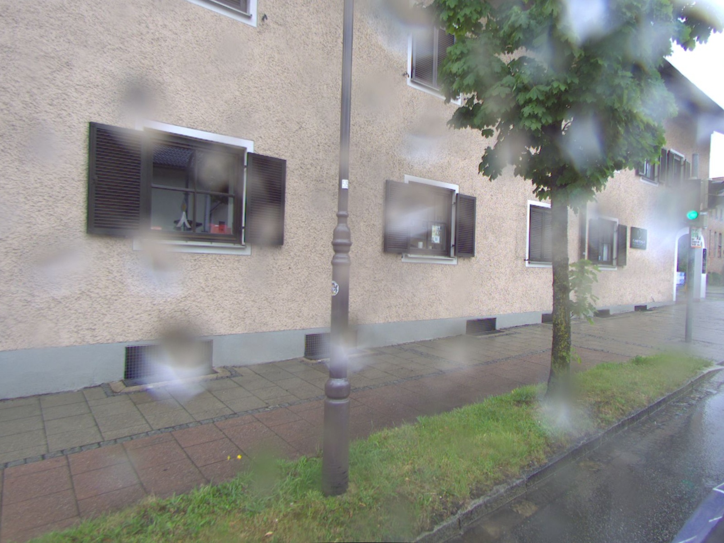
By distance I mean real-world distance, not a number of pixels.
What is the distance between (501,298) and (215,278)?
6.02 m

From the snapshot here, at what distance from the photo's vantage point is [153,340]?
5214 mm

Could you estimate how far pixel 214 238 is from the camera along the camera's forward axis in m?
5.65

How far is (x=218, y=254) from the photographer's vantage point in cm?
564

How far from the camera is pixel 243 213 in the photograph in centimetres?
585

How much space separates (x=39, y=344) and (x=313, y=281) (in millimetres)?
3251

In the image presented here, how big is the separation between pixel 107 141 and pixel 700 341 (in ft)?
34.1

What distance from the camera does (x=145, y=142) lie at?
16.6ft

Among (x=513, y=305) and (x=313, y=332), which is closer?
(x=313, y=332)

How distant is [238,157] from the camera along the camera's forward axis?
583 centimetres

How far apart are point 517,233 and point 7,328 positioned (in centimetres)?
863

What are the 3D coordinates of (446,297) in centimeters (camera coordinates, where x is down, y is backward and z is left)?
(47, -825, -155)

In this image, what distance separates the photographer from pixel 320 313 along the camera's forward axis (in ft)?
21.7

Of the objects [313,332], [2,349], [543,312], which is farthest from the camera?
[543,312]

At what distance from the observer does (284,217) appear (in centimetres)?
612

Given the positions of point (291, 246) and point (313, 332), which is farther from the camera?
point (313, 332)

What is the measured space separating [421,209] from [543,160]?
9.17m

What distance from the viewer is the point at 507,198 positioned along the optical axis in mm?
9326

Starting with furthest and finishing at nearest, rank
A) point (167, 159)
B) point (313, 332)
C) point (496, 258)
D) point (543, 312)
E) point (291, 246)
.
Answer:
point (543, 312) > point (496, 258) > point (167, 159) > point (313, 332) > point (291, 246)

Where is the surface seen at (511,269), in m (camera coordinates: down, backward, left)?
(-0.06, -9.53, -3.19)

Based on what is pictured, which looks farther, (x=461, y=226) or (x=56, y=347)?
(x=461, y=226)

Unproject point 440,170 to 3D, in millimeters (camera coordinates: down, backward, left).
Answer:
(-1754, -8055, -1421)

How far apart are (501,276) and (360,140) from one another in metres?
7.29
